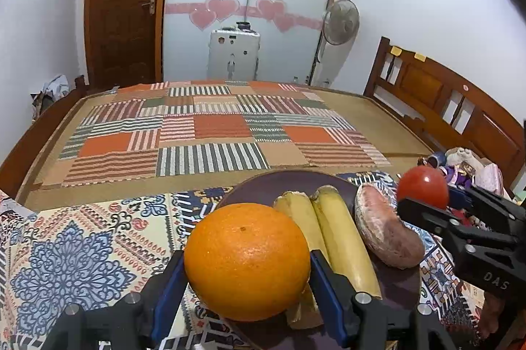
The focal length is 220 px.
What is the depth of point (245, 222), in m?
0.100
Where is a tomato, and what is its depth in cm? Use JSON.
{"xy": [421, 183], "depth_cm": 12.7}
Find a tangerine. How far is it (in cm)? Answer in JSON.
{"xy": [247, 264], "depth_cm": 8.7}
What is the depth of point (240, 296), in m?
0.086
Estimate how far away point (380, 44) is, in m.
1.110
